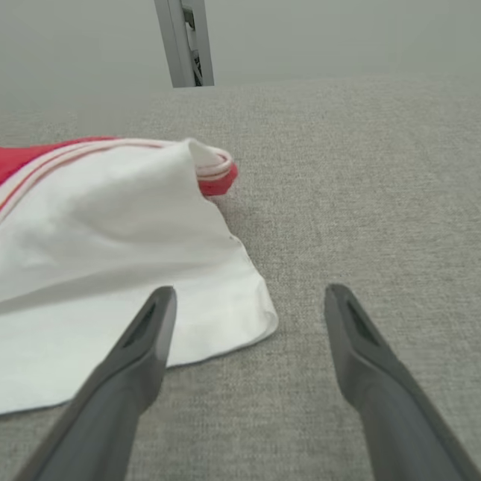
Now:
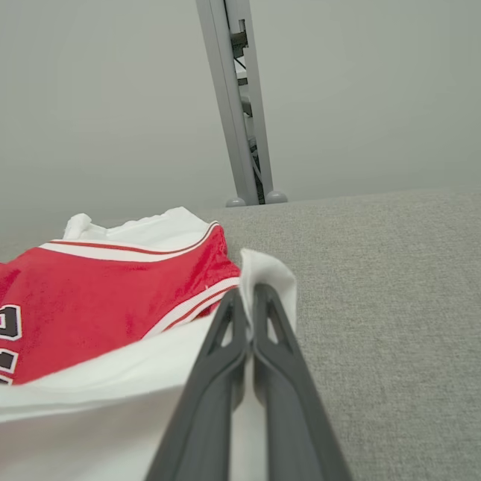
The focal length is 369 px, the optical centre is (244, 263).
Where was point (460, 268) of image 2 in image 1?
[407, 131]
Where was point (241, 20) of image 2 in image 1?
out of view
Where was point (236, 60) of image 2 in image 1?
out of view
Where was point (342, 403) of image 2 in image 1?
[275, 247]
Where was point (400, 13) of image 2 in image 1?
out of view
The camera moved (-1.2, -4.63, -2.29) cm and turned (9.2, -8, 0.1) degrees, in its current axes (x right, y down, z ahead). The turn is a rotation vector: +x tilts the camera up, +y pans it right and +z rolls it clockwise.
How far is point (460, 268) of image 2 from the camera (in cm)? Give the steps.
Match in image 1: (407, 131)
Lens distortion: small
Corrected for the turn = (407, 131) rotated by (-9.2, 8, -0.1) degrees = (464, 187)
Disparity in y = 187 - 268 = -81 px
Pixels from centre = 187 - 263 = -76 px
Depth = (focal length * move down - pixels from centre * move ahead) / disparity = (369 * (-4.63) - (-76) * (-2.29)) / (-81) = (-1708.47 - 174.04) / (-81) = -1882.51 / (-81) = 23.2 cm
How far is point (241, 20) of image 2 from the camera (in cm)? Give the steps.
Match in image 1: out of view, so can't triangulate
Depth ~ 51.0 cm
